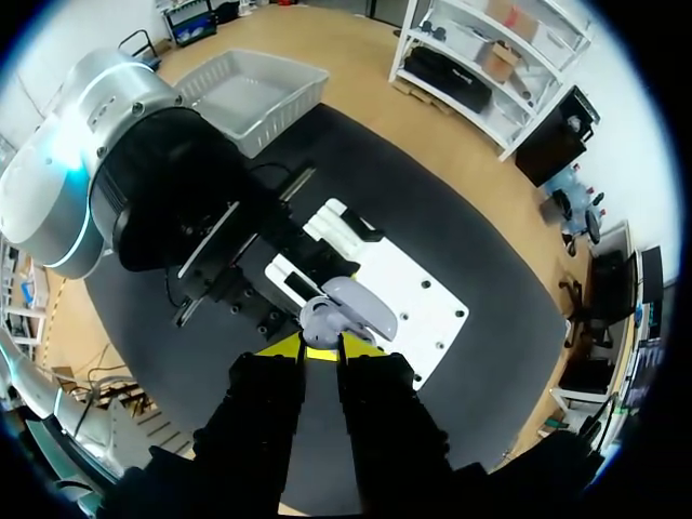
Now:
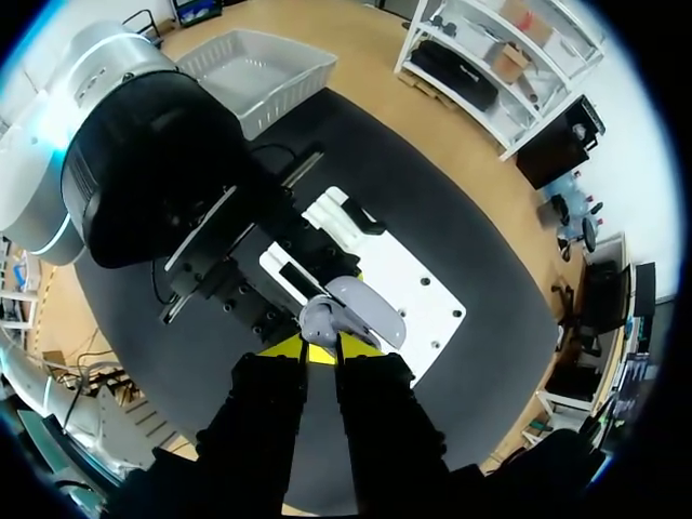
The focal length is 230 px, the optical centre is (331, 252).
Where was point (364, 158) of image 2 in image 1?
[361, 169]
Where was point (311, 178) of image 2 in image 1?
[310, 192]
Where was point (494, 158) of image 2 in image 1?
[493, 159]
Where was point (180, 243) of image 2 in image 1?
[191, 253]
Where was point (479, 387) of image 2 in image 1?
[487, 386]
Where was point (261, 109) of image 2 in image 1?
[259, 128]
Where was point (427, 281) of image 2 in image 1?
[428, 284]
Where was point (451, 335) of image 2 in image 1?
[455, 335]
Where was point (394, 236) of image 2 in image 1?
[392, 242]
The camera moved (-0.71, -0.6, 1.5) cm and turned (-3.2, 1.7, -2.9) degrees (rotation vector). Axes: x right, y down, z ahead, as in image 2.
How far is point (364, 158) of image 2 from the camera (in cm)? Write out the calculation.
Same point in image 1: (361, 169)
Lens distortion: too large to triangulate
Estimated depth: about 35.9 cm
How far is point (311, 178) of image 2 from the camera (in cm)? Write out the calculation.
Same point in image 1: (310, 192)
Lens distortion: small
With the camera's turn undone = (310, 192) rotated by (3.2, -1.7, 2.9) degrees = (306, 177)
Disparity in x = 306 - 311 = -5 px, too small to triangulate
Estimated depth: about 34.0 cm
